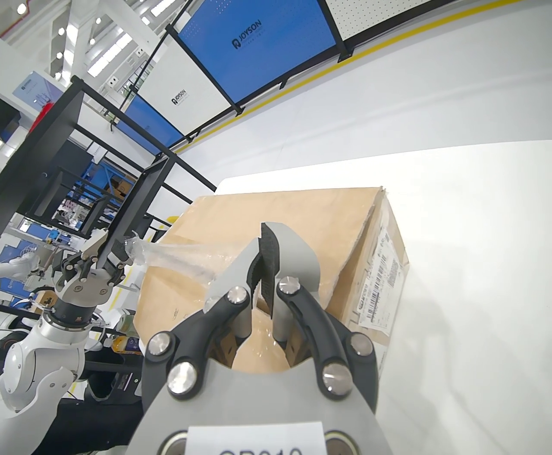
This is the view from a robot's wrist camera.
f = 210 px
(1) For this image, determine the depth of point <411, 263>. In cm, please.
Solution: 26.6
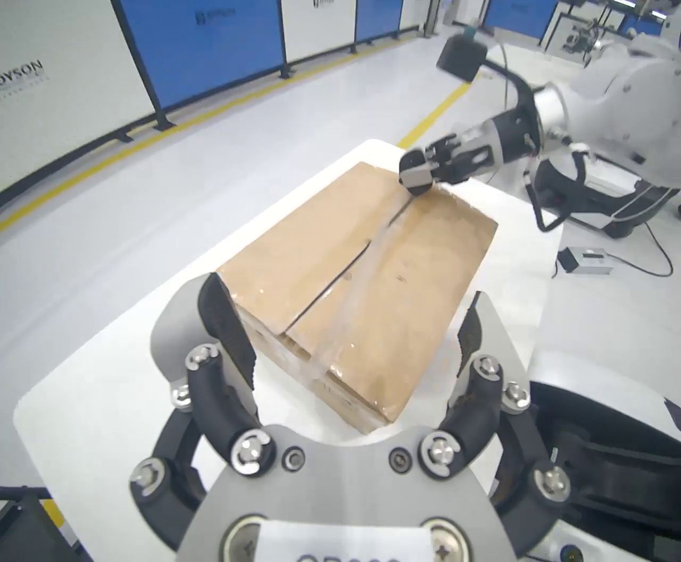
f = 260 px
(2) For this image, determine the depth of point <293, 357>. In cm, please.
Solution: 24.7
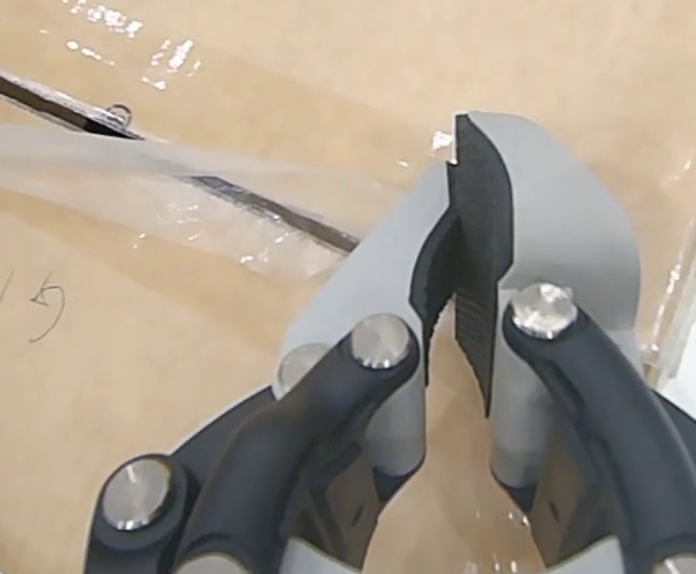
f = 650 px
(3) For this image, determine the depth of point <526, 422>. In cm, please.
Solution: 8.6
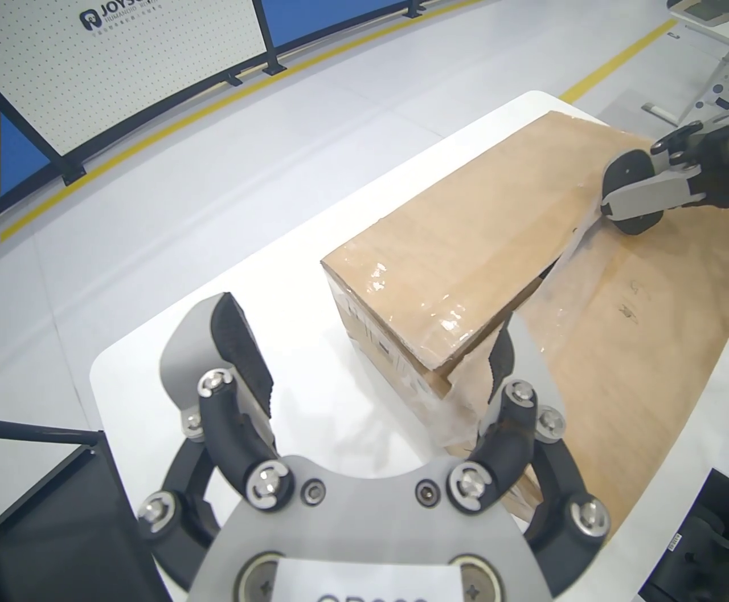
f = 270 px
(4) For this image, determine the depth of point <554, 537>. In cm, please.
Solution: 5.7
